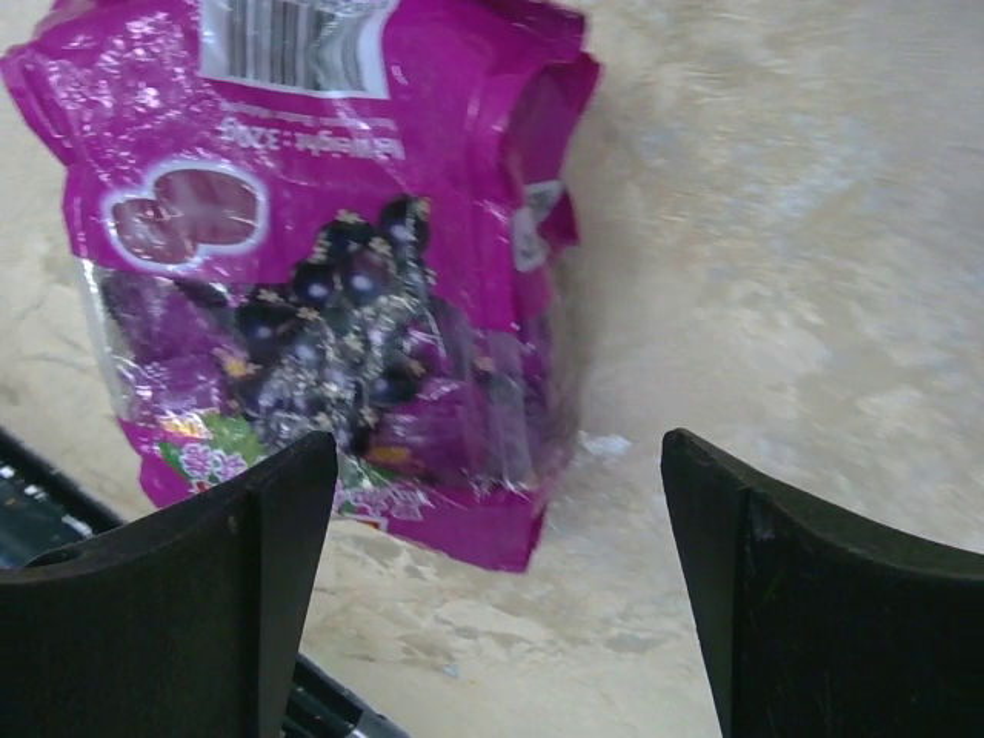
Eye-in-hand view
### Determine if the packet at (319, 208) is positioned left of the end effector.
Yes

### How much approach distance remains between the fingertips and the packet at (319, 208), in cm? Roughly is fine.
About 4 cm

